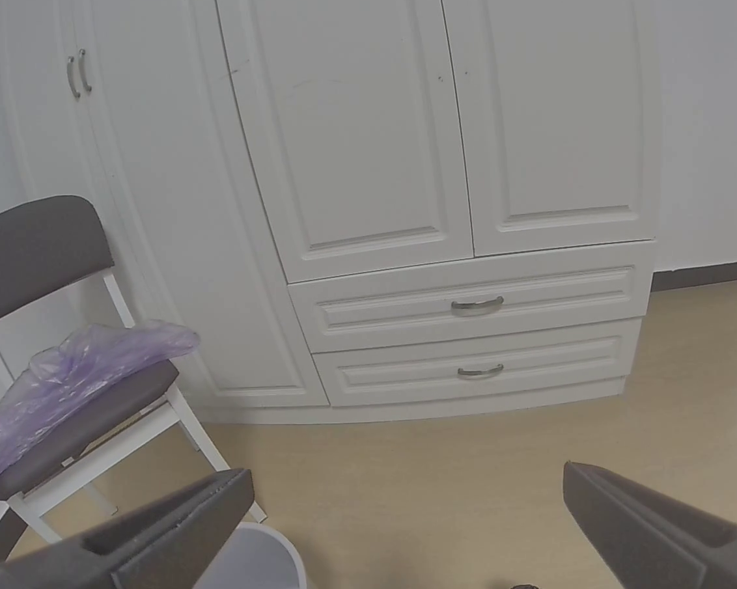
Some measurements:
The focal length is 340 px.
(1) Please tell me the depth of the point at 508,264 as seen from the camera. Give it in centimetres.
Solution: 63 cm.
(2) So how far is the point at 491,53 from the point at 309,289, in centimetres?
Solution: 57 cm.
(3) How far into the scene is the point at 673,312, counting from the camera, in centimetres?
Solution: 98 cm.
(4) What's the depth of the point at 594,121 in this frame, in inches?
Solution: 19 in.
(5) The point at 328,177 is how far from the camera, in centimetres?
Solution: 62 cm.
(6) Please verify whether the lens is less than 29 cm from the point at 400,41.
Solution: No.
